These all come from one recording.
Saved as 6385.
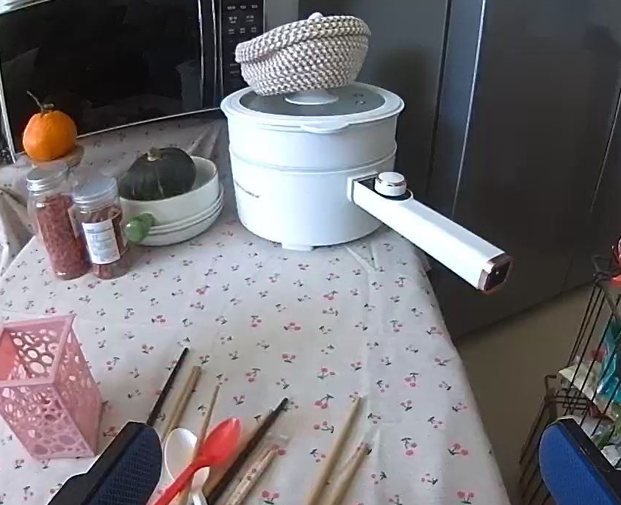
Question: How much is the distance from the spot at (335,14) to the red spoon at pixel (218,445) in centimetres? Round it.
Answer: 81 centimetres

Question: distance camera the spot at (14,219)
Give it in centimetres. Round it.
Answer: 67 centimetres

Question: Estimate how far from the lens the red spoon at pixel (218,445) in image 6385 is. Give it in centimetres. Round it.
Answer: 32 centimetres

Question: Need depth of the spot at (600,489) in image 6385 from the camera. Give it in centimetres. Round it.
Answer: 7 centimetres

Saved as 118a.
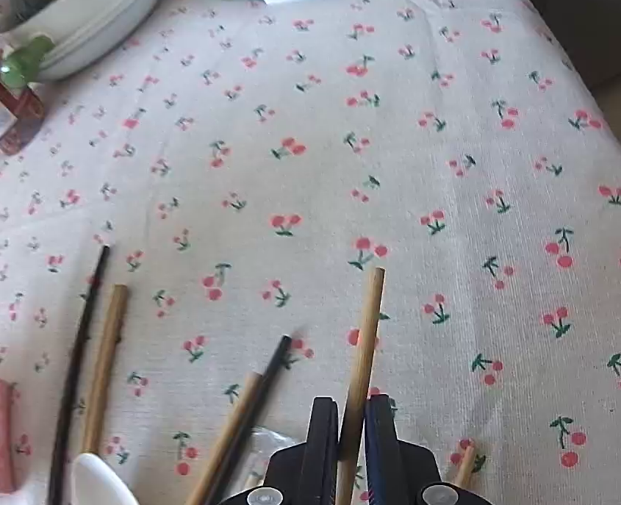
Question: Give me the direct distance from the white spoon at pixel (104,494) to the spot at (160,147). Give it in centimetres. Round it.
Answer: 19 centimetres

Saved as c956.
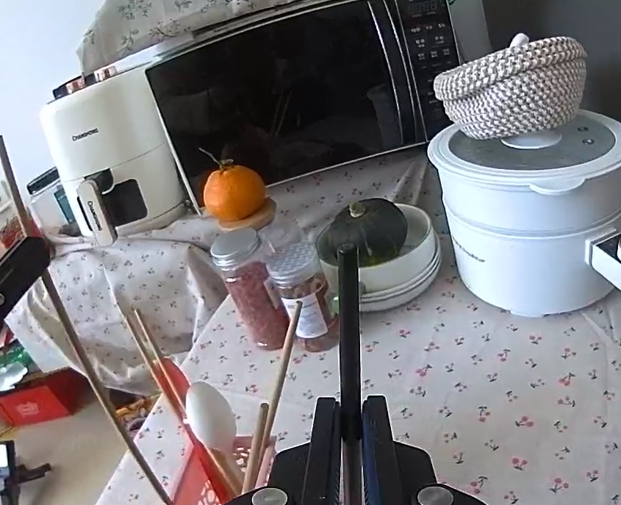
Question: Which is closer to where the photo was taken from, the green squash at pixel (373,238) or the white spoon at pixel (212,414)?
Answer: the white spoon

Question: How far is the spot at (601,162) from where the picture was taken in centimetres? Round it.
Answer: 36 centimetres

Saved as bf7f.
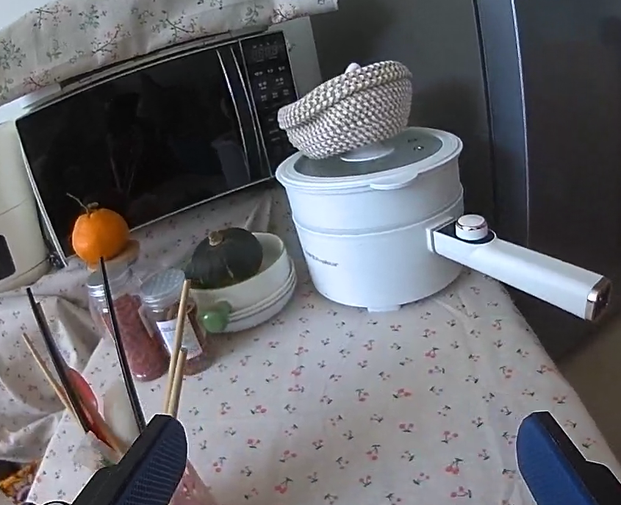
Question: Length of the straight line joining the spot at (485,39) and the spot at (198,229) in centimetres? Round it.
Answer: 55 centimetres

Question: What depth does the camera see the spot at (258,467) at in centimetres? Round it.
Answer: 39 centimetres

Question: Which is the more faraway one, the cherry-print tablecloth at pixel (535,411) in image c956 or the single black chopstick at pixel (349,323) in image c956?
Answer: the cherry-print tablecloth

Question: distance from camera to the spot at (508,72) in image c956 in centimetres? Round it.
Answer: 37 centimetres

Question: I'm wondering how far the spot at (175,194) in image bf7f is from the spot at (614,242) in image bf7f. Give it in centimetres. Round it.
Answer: 79 centimetres

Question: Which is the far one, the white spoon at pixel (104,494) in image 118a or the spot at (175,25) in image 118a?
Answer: the spot at (175,25) in image 118a

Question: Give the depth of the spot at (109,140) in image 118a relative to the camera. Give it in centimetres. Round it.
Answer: 28 centimetres

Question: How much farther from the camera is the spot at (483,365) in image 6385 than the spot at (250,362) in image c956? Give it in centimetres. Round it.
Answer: 27 centimetres

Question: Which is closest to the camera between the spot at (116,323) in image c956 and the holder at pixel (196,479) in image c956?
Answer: the holder at pixel (196,479) in image c956

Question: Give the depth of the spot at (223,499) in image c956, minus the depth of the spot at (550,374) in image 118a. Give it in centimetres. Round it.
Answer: 17 centimetres

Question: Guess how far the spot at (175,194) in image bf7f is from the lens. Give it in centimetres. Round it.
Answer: 71 centimetres

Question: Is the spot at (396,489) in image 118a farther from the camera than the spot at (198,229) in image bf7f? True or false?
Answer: false

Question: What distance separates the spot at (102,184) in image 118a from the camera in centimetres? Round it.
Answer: 26 centimetres

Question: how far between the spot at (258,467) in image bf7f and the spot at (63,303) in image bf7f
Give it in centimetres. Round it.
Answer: 48 centimetres

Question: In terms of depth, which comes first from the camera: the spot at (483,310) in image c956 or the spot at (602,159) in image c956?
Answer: the spot at (602,159) in image c956

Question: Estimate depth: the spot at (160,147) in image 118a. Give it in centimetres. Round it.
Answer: 26 centimetres

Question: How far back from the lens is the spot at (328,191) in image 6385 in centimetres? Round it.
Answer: 53 centimetres

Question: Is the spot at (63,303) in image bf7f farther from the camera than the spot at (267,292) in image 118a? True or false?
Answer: true

